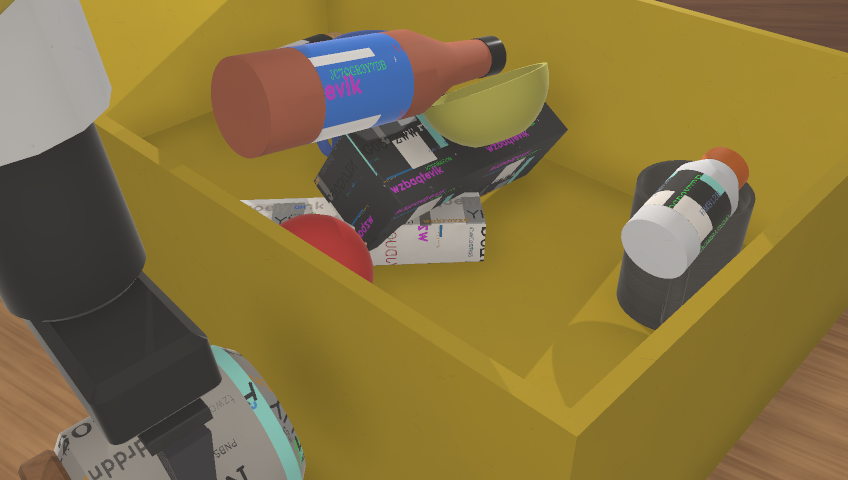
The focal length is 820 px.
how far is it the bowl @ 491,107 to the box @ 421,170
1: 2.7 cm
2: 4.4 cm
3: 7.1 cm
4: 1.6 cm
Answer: 3
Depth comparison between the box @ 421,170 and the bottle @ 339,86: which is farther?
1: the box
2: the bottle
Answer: 1
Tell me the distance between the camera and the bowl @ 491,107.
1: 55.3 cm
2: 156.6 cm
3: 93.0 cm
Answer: 1
